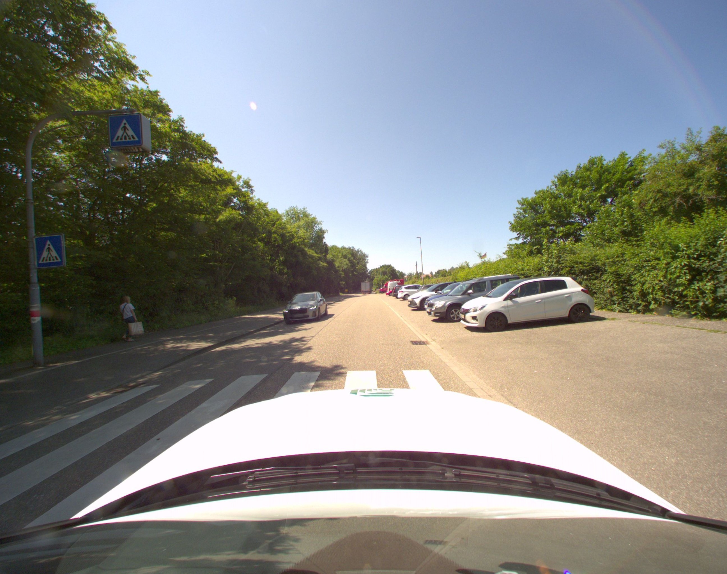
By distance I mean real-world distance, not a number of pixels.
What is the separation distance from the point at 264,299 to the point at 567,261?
23707 millimetres

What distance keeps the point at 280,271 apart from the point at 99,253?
21.4 metres

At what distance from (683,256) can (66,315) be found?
18984 mm

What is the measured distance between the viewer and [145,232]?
12.8 meters

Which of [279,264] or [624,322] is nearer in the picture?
[624,322]

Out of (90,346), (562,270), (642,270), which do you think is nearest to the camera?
(642,270)

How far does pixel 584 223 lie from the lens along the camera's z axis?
19.7m

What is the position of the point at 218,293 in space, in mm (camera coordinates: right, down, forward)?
(-11504, 638, 20885)

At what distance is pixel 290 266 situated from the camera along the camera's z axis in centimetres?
3546

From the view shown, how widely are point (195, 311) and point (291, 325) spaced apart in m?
8.45

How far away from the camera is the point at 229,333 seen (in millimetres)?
10832

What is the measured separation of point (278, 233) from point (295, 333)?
24020 millimetres

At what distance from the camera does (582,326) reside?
7.36 meters

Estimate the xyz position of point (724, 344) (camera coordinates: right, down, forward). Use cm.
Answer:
(617, 101, 472)

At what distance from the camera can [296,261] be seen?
118 feet

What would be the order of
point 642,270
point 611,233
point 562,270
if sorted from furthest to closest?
point 611,233
point 562,270
point 642,270

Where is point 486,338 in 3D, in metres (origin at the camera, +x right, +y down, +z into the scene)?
(3.14, 1.39, 7.24)

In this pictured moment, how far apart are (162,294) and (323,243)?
54188 millimetres

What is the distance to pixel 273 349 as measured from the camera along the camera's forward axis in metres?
7.44

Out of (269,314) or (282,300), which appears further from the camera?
(282,300)

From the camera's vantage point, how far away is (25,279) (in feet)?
29.3

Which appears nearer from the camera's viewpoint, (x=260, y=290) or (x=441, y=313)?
(x=441, y=313)

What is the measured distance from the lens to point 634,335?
5910 mm
